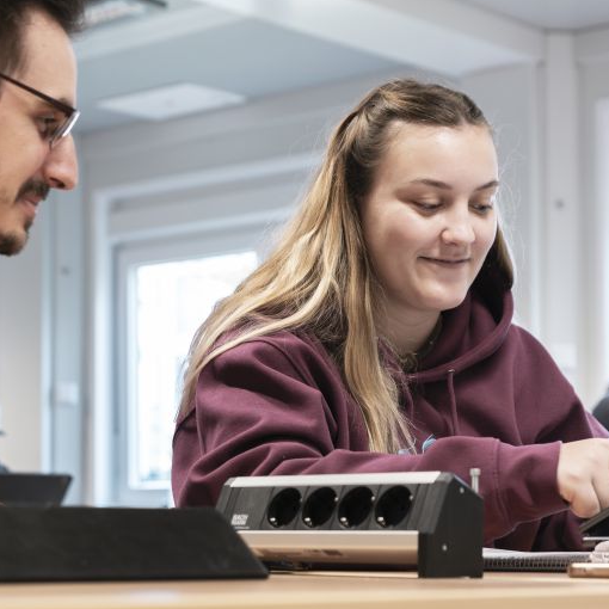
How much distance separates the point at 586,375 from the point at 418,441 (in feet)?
16.3

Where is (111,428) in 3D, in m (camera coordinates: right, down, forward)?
(-1.09, 0.70, 8.49)

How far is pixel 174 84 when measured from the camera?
24.2ft

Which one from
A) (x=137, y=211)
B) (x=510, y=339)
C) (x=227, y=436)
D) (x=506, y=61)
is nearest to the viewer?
(x=227, y=436)

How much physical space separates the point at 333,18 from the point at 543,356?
165 inches

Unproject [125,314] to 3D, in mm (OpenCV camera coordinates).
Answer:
(-1022, 58, 8568)

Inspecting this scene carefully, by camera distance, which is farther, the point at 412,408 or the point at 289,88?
the point at 289,88

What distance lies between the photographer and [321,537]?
1191mm

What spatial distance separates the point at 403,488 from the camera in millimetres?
1167

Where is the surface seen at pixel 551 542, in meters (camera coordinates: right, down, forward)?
(0.29, 0.28, 1.78)

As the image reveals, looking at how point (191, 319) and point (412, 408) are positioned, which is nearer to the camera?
point (412, 408)

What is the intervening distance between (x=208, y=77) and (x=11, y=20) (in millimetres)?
5908

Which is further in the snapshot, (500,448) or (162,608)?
(500,448)

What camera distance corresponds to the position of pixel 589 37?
661cm

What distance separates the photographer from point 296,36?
667cm

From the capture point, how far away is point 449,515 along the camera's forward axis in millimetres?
1134

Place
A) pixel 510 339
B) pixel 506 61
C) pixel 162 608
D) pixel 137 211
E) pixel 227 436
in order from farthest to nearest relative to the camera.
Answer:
1. pixel 137 211
2. pixel 506 61
3. pixel 510 339
4. pixel 227 436
5. pixel 162 608

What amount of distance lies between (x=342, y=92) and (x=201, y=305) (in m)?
1.60

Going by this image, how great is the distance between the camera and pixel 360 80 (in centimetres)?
739

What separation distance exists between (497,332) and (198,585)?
104 centimetres

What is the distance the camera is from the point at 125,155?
832 cm

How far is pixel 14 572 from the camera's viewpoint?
2.75ft

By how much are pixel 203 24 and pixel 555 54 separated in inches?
60.7
